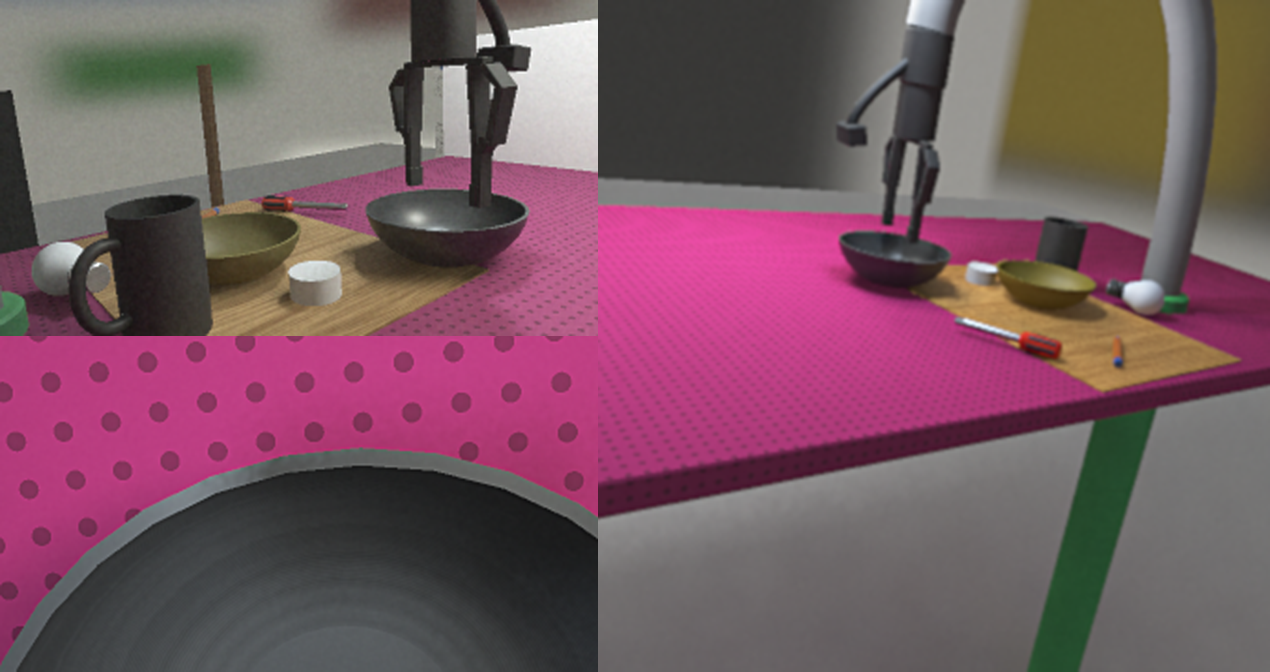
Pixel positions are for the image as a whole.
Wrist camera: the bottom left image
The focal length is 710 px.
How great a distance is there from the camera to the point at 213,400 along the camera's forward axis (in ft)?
0.56

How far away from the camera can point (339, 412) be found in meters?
0.17

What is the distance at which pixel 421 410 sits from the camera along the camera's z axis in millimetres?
172

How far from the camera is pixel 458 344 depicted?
0.17 m

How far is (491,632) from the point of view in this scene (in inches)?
6.62

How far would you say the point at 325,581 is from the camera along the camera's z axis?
6.66 inches

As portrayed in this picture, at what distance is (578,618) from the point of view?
0.498ft
